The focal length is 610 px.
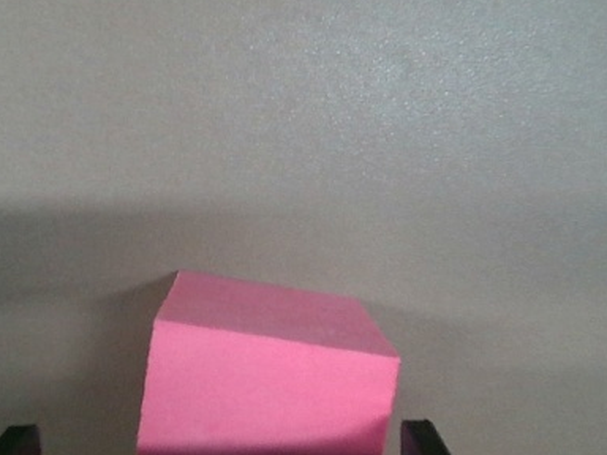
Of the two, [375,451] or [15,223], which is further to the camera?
[15,223]

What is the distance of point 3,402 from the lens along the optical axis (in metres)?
0.193

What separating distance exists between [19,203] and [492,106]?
0.154m

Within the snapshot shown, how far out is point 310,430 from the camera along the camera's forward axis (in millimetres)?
140

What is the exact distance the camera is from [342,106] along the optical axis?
0.194m

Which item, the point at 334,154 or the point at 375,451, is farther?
the point at 334,154

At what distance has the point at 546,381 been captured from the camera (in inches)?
8.42

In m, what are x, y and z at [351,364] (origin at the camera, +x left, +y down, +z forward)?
(-0.011, 0.031, 0.141)

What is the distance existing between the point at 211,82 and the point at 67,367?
0.102 meters

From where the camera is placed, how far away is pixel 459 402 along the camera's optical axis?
21.1 cm

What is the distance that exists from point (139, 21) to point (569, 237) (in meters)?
0.156

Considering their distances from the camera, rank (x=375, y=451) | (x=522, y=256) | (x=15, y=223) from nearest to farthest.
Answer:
(x=375, y=451)
(x=15, y=223)
(x=522, y=256)

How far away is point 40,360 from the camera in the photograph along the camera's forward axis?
0.193m

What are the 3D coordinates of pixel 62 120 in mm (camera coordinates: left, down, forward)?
(75, -33, 185)

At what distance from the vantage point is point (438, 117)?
19.8 cm

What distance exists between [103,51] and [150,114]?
0.024 m

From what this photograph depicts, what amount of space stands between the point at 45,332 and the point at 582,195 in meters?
0.181

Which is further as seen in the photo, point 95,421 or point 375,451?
point 95,421

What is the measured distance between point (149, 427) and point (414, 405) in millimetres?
104

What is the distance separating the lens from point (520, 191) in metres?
0.204

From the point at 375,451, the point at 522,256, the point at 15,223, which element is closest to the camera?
the point at 375,451

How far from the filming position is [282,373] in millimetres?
138

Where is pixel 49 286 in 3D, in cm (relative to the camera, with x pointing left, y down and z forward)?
(8.1, 1.9, 19.1)
